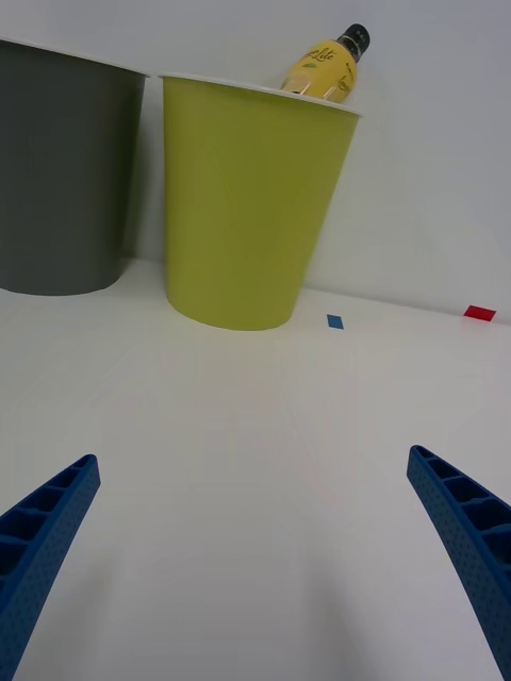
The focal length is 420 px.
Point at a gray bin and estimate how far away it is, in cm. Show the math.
Location: (68, 145)
Edge pixels: (72, 56), (72, 294)
Apparent size = 294 − 56 = 238 px
Real size ≈ 22.5 cm
Distance from the camera = focal length × real size ÷ apparent size = 420 × 22.5 ÷ 238 = 39.7 cm
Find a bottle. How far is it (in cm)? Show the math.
Location: (327, 69)
Edge pixels: (312, 48), (352, 86)
Apparent size = √((352 − 312)² + (86 − 48)²) = 55 px
Real size ≈ 5.7 cm
Distance from the camera = focal length × real size ÷ apparent size = 420 × 5.7 ÷ 55 = 43.5 cm
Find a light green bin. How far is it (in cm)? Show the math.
Location: (247, 195)
Edge pixels: (221, 326), (262, 89)
Apparent size = √((262 − 221)² + (326 − 89)²) = 241 px
Real size ≈ 22.7 cm
Distance from the camera = focal length × real size ÷ apparent size = 420 × 22.7 ÷ 241 = 39.6 cm
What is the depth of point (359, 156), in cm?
52.7
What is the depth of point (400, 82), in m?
0.485
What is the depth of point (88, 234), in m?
0.441
